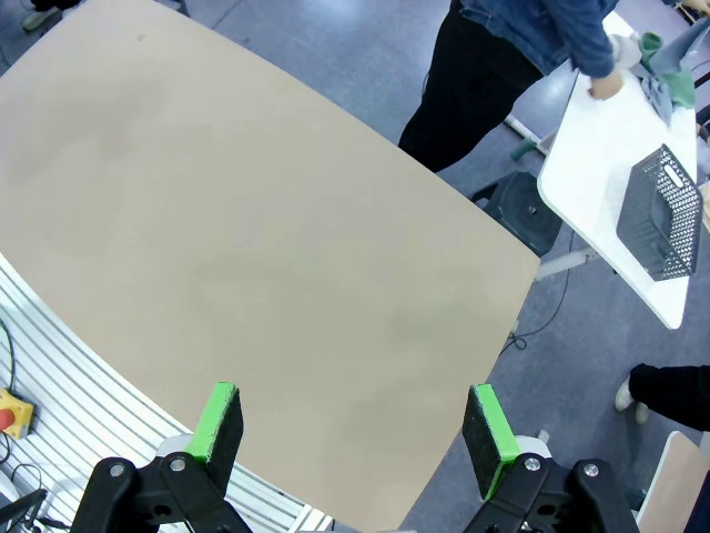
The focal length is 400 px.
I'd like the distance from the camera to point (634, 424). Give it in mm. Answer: ~1791 millimetres
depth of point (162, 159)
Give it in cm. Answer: ~61.1 centimetres
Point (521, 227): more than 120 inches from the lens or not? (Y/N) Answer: N
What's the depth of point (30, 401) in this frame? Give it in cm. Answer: ~57.9 centimetres
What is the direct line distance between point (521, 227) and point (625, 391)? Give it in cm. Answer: ~123.7 centimetres
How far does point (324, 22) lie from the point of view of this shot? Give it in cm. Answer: ~184.0 centimetres
